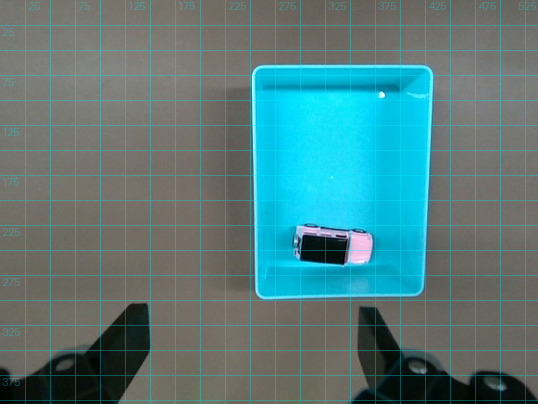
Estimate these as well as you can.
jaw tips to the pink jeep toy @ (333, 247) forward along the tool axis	37 centimetres.
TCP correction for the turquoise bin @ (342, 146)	12 centimetres right and 7 centimetres up.
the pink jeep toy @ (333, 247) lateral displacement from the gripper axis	10 centimetres right.
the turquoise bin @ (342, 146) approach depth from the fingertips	43 centimetres.
